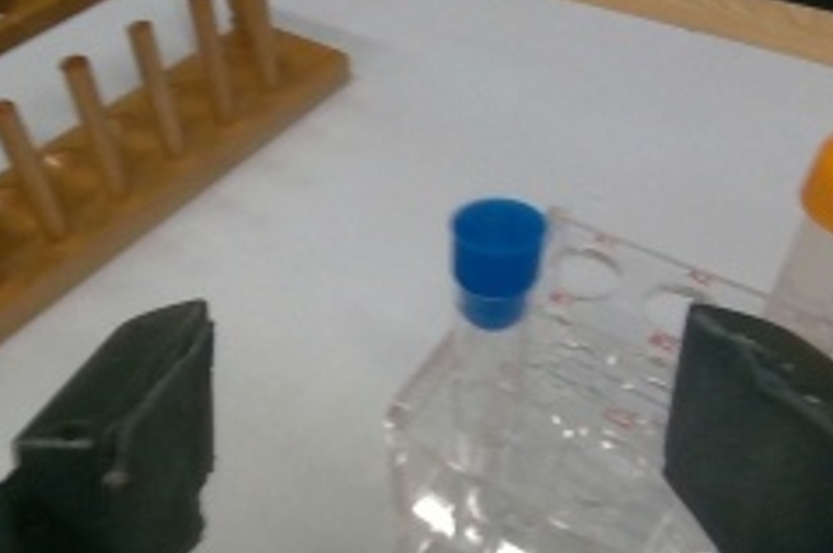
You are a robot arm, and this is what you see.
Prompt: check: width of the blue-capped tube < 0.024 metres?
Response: yes

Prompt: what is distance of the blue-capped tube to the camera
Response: 0.131 metres

